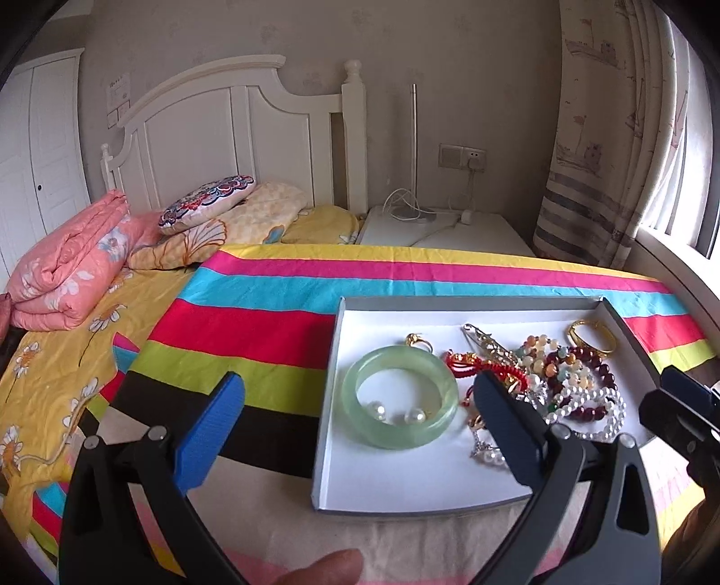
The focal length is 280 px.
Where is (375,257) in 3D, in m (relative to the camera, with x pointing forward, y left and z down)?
(0.357, -0.022, -0.051)

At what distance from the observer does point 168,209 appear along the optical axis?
0.740 metres

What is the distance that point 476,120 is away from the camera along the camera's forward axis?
0.769 metres

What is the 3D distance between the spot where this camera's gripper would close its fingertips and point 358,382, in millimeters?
56

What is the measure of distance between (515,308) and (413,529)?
0.207 m

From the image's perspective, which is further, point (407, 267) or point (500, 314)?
point (407, 267)

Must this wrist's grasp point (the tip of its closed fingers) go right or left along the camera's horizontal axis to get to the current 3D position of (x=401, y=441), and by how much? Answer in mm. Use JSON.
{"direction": "right", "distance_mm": 25}

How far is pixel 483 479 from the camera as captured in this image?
5.06 inches

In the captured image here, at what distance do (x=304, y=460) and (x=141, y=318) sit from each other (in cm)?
61.1

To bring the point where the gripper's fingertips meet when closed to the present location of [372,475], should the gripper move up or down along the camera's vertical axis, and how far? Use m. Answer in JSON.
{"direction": "down", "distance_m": 0.070}

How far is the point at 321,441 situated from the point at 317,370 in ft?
0.273

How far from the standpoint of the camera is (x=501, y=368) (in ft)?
0.516

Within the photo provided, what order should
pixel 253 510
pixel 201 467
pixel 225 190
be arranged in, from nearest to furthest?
pixel 201 467
pixel 253 510
pixel 225 190

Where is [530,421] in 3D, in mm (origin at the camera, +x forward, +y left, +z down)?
(69, -54, 39)

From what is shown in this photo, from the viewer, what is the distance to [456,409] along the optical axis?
172 millimetres

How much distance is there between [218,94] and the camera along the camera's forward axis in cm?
77.4

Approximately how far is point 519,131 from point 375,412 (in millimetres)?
1054

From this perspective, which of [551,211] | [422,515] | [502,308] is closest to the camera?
[422,515]

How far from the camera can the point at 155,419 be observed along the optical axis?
16.1cm

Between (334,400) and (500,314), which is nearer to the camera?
(334,400)

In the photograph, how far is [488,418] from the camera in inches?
3.57

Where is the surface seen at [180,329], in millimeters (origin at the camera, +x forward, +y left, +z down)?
(248, 188, 34)

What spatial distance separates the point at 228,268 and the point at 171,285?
456 mm

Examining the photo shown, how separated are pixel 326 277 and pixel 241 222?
1.741ft

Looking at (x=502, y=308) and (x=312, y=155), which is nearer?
(x=502, y=308)

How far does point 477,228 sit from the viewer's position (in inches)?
32.11

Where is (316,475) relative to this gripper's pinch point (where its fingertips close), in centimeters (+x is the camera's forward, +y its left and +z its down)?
(-1.8, 2.1, 5.2)
